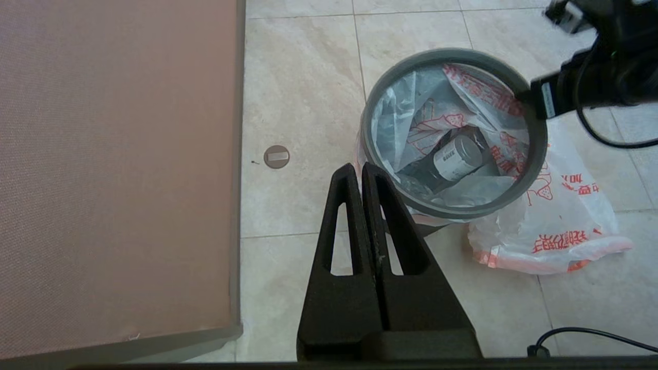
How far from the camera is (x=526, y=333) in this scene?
0.655 m

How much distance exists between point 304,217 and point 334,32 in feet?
1.746

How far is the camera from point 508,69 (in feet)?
1.637

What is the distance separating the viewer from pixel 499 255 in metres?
0.572

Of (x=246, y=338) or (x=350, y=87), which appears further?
(x=350, y=87)

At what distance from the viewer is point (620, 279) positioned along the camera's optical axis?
0.690 metres

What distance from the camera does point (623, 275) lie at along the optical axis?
69.3 centimetres

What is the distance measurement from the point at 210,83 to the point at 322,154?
0.283 m

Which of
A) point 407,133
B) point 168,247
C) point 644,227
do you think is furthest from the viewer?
point 644,227

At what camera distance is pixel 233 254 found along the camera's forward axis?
0.624m

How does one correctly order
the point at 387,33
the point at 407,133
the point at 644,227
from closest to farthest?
the point at 407,133, the point at 644,227, the point at 387,33

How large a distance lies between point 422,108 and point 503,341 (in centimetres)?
48.2

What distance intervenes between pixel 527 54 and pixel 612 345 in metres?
0.714

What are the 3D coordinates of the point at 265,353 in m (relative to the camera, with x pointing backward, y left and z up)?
(-0.625, 0.116, -0.309)

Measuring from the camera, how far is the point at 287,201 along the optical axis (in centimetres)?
71.9

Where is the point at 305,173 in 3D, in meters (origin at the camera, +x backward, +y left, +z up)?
(-0.749, 0.050, 0.035)

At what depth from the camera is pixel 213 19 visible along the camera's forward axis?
0.642m

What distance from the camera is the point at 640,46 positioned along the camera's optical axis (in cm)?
32.4

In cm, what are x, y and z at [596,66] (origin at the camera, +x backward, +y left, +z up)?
(-36.2, -29.3, 13.4)

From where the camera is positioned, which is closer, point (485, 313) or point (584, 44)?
point (485, 313)

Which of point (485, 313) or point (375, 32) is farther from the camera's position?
point (375, 32)

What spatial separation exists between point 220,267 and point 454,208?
1.249 ft

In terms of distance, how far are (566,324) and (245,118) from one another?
81.1 cm
